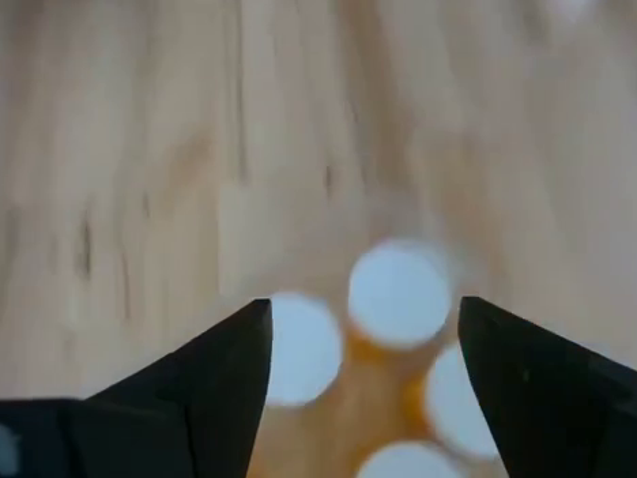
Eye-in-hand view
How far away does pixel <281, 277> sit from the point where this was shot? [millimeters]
approximately 258mm

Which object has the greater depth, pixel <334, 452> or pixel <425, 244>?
pixel <425, 244>

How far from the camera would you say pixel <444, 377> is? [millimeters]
approximately 171mm

